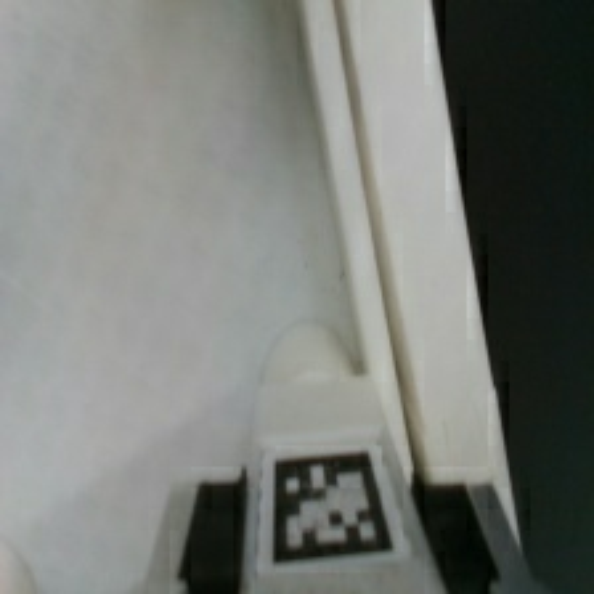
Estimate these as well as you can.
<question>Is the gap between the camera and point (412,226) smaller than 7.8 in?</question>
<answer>Yes.</answer>
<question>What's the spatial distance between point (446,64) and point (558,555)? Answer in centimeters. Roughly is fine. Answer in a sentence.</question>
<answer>The 3D distance between point (446,64) and point (558,555) comes to 11 cm.</answer>
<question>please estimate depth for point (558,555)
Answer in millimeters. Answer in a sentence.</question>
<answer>From where the picture was taken, point (558,555) is about 156 mm away.</answer>
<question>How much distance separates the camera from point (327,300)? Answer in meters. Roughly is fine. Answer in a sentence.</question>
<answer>Looking through the camera, point (327,300) is about 0.13 m away.</answer>
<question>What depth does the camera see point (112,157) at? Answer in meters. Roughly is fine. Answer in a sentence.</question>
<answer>The camera is separated from point (112,157) by 0.12 m.</answer>
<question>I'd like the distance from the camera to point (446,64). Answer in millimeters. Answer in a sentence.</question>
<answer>The range from the camera to point (446,64) is 129 mm.</answer>
